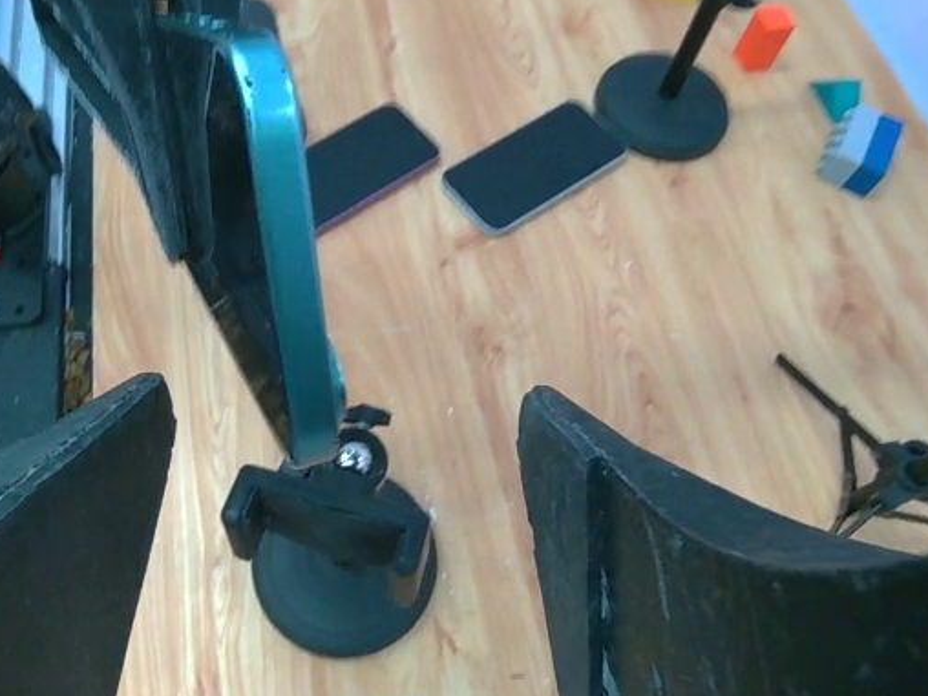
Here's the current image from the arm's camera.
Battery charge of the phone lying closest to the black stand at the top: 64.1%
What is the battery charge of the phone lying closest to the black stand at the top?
64.1%
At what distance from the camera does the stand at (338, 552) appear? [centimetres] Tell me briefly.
Somewhere near 29.3 centimeters.
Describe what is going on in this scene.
Dark gripper fingers reach over a wood-grain table, and another gripper at the upper left holds a teal-edged phone-like object above a black holder with a round base. Two more phones with dark screens lie on the table. A black stand, a tripod and some small colourful blocks are also around.
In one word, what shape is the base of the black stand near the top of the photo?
Round
